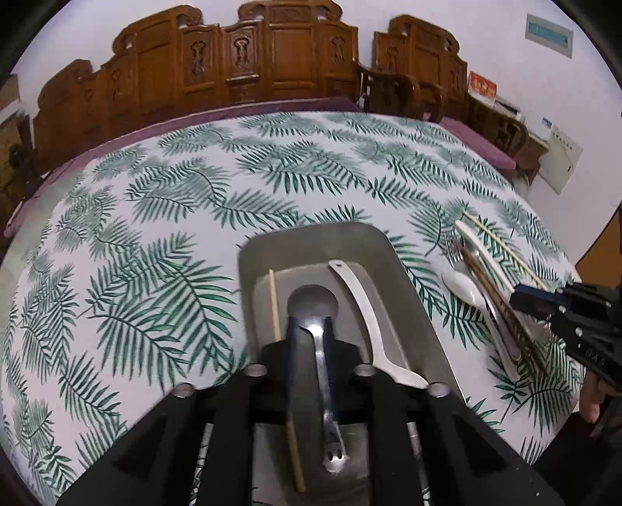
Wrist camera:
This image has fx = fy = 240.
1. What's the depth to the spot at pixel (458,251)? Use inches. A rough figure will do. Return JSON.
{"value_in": 10}
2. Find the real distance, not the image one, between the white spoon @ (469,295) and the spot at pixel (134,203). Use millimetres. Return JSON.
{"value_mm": 473}
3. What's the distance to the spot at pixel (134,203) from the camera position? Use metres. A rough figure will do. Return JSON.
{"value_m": 0.30}
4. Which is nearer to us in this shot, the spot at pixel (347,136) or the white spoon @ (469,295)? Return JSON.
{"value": "white spoon @ (469,295)"}
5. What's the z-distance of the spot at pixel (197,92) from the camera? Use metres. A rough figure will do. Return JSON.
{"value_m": 0.85}
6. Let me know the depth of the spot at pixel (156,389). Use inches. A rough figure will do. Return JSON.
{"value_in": 6}
